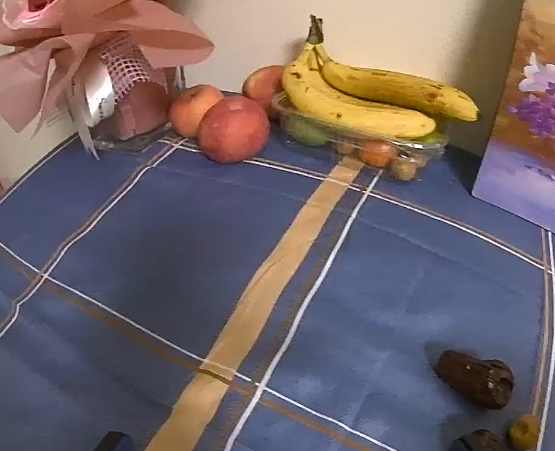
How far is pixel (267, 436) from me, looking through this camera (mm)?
~197 mm

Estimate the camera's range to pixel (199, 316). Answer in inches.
~10.3 in

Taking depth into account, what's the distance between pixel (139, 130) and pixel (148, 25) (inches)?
~6.8 in

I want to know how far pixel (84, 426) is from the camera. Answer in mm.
~199 mm

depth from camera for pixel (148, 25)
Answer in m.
~0.289 m

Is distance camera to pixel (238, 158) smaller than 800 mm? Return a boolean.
True

